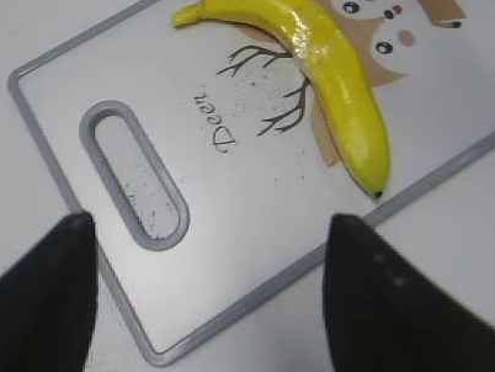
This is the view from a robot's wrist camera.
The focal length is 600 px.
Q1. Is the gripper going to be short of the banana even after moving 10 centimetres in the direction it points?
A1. Yep

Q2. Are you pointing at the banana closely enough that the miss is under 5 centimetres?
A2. Nope

